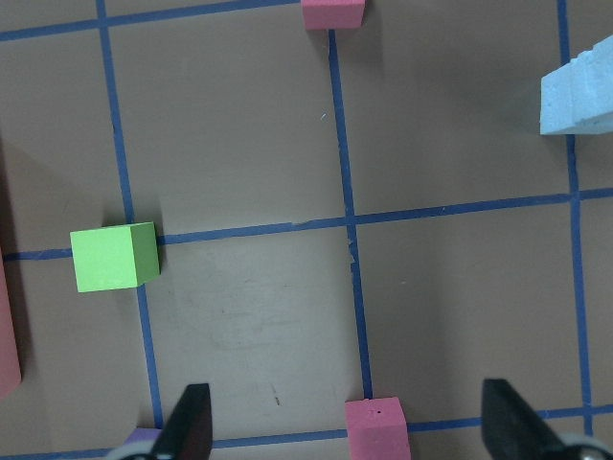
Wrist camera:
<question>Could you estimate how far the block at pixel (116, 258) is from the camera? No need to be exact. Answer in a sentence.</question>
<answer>It's about 43 centimeters away.</answer>
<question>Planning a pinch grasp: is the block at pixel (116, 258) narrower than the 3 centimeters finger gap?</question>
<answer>No</answer>
